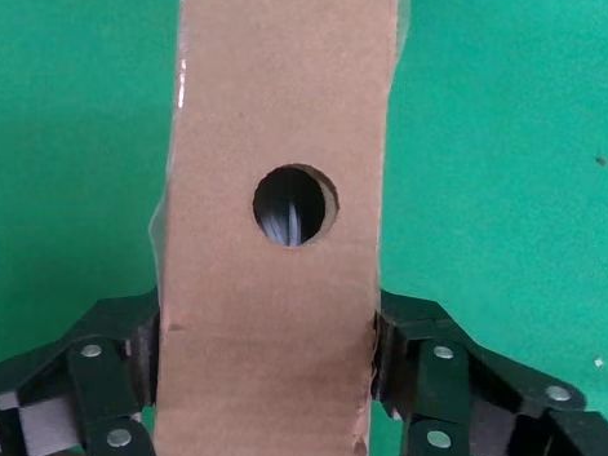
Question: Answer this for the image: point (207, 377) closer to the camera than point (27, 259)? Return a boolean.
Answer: True

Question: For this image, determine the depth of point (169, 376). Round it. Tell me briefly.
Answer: The estimated depth of point (169, 376) from the camera is 0.13m.

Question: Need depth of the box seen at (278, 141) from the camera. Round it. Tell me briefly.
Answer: The box seen at (278, 141) sits 0.14m from the camera.

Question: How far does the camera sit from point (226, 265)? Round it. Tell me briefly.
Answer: By my estimate, point (226, 265) is 0.13m from the camera.

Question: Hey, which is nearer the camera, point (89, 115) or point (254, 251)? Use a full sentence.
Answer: Looking at point (89, 115) and point (254, 251), the camera sits closer to point (254, 251).

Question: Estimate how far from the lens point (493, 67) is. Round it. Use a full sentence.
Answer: Relative to the camera, point (493, 67) sits at a depth of 0.41m.

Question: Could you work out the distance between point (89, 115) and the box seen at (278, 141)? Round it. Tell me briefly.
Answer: From point (89, 115) to the box seen at (278, 141) it is 0.29m.

